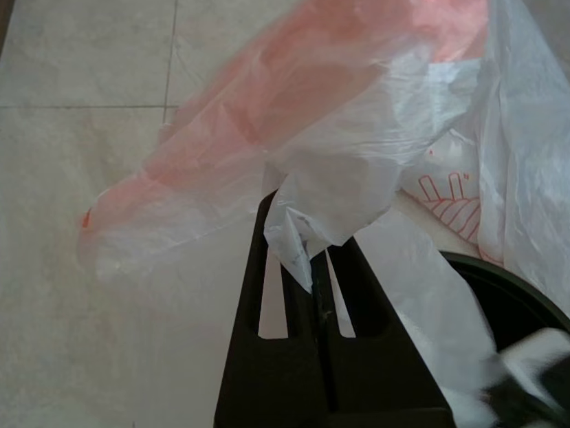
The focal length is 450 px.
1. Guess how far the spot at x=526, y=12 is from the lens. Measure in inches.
24.4in
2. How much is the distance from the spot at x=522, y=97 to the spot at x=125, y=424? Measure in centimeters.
67.3cm
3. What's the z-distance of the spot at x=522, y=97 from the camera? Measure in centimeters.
61.1cm
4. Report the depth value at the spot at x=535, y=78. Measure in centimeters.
60.8cm
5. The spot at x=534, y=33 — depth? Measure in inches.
24.1in
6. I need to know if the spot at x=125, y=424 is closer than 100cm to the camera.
Yes
